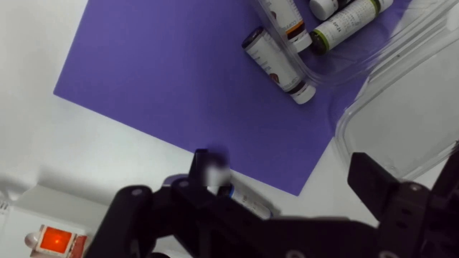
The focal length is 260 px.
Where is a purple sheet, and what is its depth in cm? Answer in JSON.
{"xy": [160, 71], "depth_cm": 23.5}
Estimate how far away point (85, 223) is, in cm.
22.6
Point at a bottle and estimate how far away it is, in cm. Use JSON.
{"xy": [260, 46], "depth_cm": 22.1}
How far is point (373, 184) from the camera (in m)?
0.134
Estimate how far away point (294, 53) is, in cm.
23.5
